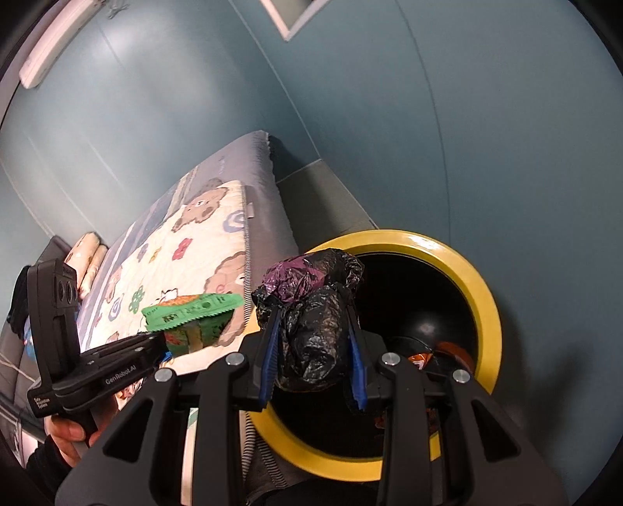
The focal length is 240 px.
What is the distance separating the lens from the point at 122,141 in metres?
1.236

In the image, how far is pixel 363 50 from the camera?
28.9 centimetres

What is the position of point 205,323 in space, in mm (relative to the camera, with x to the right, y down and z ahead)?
(-78, 52, 157)

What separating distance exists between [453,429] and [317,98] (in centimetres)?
99.3

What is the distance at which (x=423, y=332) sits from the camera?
36.8cm

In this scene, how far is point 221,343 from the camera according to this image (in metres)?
0.315

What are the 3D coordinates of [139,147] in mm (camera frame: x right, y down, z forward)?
(-1297, -786, 1322)

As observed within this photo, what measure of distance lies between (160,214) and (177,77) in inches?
37.96

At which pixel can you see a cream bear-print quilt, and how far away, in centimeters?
(187, 249), 56.2 centimeters

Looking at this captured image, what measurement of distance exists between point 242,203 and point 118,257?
127.4cm

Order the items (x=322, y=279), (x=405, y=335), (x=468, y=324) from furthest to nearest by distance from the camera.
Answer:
(x=405, y=335)
(x=468, y=324)
(x=322, y=279)

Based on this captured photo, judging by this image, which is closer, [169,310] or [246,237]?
[169,310]

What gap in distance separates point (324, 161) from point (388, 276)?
153.6cm

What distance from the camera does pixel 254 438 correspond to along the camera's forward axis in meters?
0.195

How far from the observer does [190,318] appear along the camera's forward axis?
0.486ft

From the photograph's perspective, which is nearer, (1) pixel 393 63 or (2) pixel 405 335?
(1) pixel 393 63

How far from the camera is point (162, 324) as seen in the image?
138mm

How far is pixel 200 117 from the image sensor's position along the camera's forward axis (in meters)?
1.343
